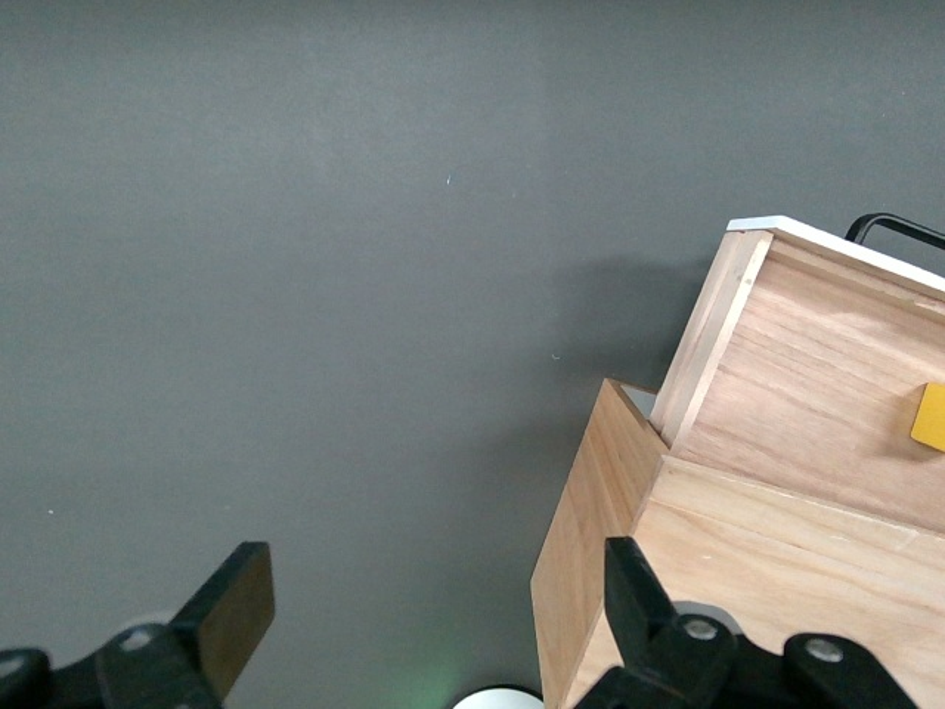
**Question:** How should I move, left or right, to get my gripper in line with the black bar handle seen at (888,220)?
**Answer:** In this image, the black bar handle seen at (888,220) sits on the gripper's right.

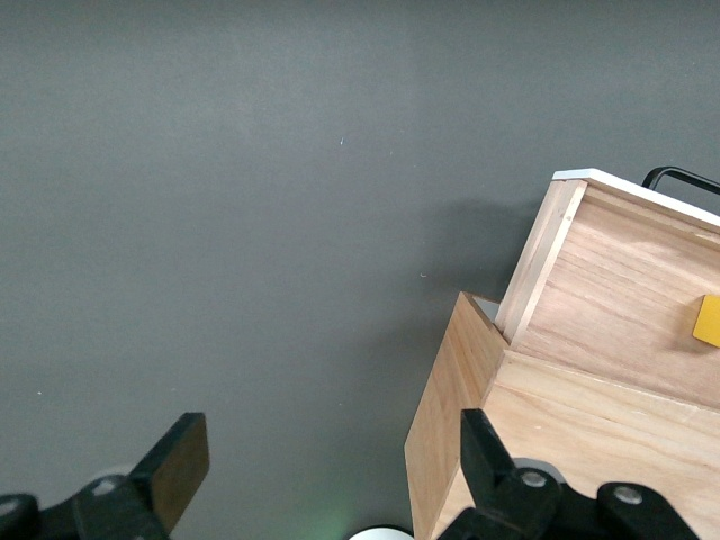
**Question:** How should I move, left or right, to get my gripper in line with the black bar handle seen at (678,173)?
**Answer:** In this image, the black bar handle seen at (678,173) sits on the gripper's right.

